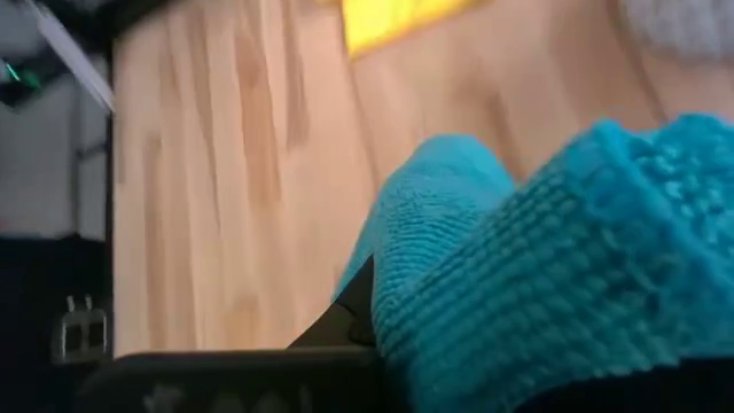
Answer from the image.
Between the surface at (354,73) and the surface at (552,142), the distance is 19.1 centimetres.
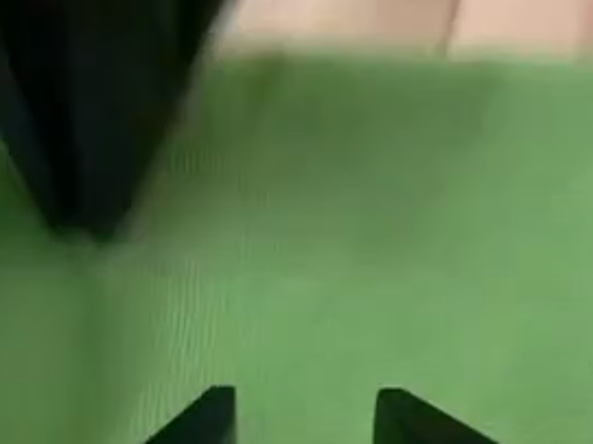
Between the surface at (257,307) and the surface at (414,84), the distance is 7.8 centimetres.
